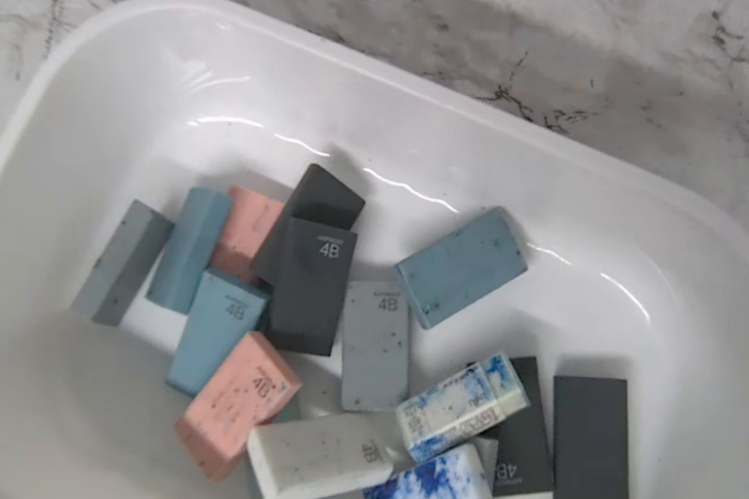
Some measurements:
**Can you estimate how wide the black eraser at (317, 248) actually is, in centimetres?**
Approx. 2.6 cm

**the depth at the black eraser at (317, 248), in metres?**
Approx. 0.238 m

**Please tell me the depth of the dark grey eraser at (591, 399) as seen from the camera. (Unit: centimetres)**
Approx. 23.6 cm

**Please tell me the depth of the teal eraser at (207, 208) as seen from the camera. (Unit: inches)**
Approx. 9.7 in

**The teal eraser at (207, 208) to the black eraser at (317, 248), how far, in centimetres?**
Approx. 4.5 cm

